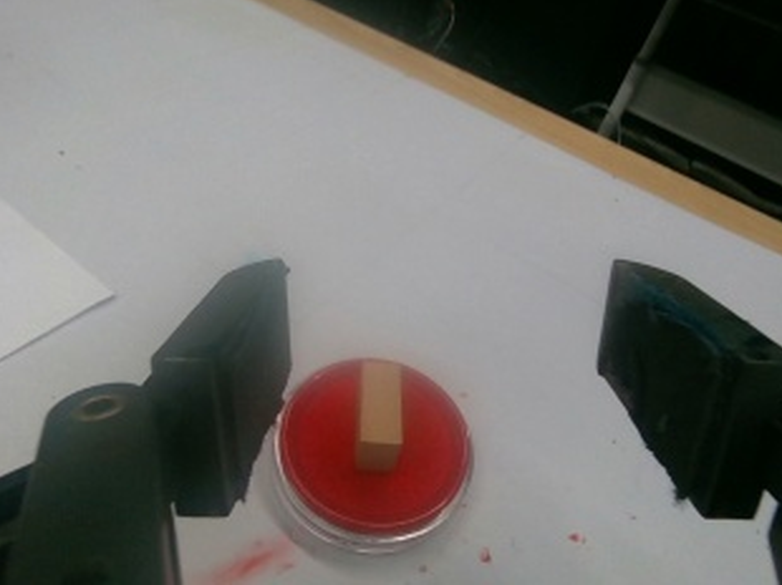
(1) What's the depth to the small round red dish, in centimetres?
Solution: 20.9 centimeters
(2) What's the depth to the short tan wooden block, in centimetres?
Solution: 19.7 centimeters
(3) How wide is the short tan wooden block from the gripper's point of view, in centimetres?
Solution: 1.5 centimeters
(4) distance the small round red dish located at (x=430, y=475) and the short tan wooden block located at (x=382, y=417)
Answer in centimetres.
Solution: 3.3 centimeters
